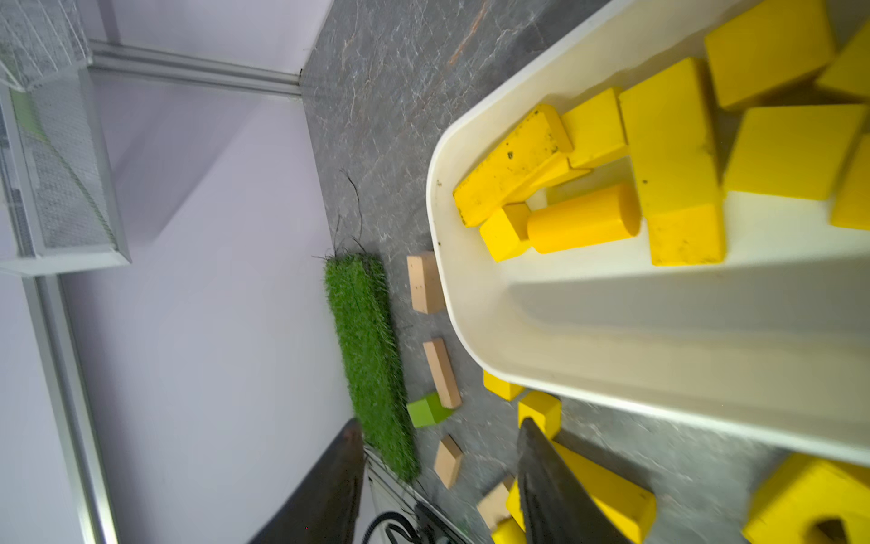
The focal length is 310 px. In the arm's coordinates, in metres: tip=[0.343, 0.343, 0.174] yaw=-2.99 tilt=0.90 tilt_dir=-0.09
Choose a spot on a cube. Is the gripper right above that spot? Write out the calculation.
Cube: at (771, 48)
Spot straight below the gripper: (634, 305)
Gap right in the image ≈ 0.038 m
Gap up in the image ≈ 0.117 m
Image right, in the arm's axes = (cos(yaw), sin(yaw)) = (cos(-2.99), sin(-2.99)) = (-0.989, -0.151)
Image up, in the arm's axes = (-sin(yaw), cos(yaw)) = (0.151, -0.989)
Move = gap right × image right + gap up × image up = 0.038 × (-0.989, -0.151) + 0.117 × (0.151, -0.989) = (-0.020, -0.121) m
Target = tip + move = (0.343, 0.343) + (-0.020, -0.121) = (0.323, 0.222) m
Distance to move = √((-0.020)² + (-0.121)²) = 0.123 m
Lined up (within 0.02 m)? 0.123 ≥ 0.02, so no
